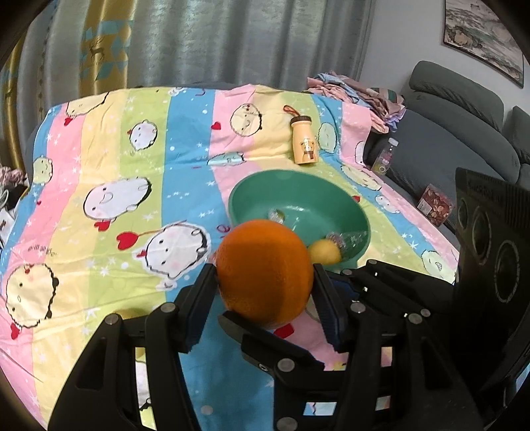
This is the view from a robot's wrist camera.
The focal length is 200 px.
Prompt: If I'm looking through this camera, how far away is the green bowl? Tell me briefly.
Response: 32.5 cm or so.

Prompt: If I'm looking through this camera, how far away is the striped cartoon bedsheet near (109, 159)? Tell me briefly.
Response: 38.8 cm or so.

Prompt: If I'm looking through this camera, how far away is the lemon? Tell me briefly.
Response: 25.9 cm or so.

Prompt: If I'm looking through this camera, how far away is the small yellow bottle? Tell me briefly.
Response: 52.8 cm or so.

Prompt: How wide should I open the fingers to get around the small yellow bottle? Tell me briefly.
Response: Somewhere near 6.7 cm.

